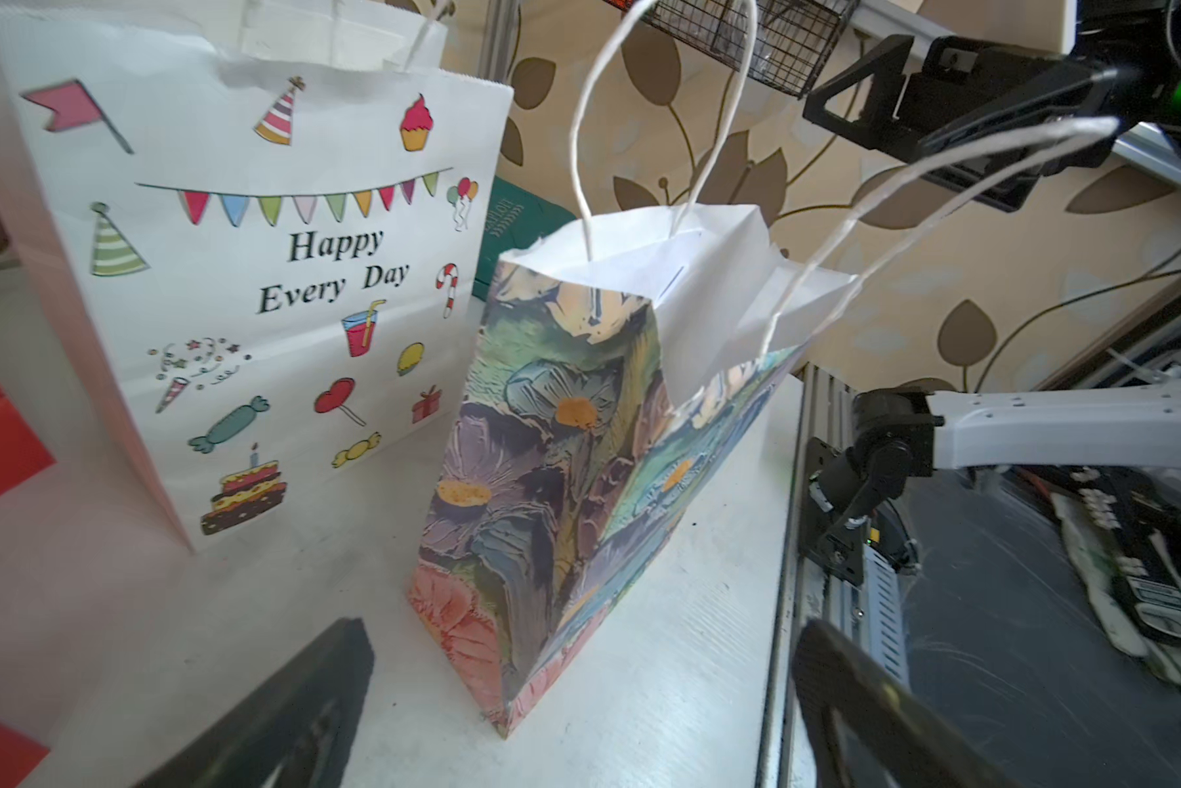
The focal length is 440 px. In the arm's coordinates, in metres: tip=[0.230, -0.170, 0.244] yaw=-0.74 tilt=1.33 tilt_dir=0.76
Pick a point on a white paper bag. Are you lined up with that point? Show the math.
White paper bag: at (259, 222)
Spot straight below the gripper: below the image
Gap right in the image ≈ -0.148 m
Gap up in the image ≈ 0.159 m
Image right, in the arm's axes = (cos(yaw), sin(yaw)) = (cos(-0.74), sin(-0.74)) = (0.738, -0.674)
Image up, in the arm's axes = (-sin(yaw), cos(yaw)) = (0.674, 0.738)
Move = gap right * image right + gap up * image up = -0.148 * (0.738, -0.674) + 0.159 * (0.674, 0.738) = (-0.002, 0.217) m
Goal = tip + move = (0.230, -0.170) + (-0.002, 0.217) = (0.228, 0.047) m
Distance to move = sqrt((-0.002)^2 + 0.217^2) = 0.217 m
Lined up (within 0.02 m)? 0.217 >= 0.02, so no
